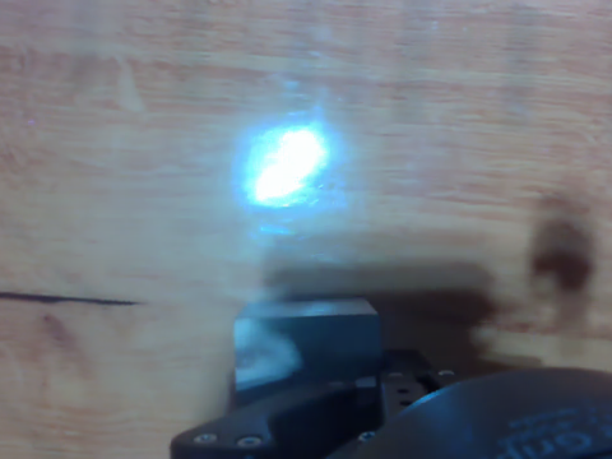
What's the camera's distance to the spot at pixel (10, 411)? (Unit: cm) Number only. 24.4
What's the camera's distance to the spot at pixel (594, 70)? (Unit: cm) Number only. 24.5
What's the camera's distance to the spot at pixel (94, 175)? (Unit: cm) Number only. 24.3
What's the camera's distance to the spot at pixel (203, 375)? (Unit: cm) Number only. 24.5
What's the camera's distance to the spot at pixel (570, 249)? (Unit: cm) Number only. 24.5
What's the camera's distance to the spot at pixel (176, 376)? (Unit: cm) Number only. 24.5
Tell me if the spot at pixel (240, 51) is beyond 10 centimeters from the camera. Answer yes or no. Yes
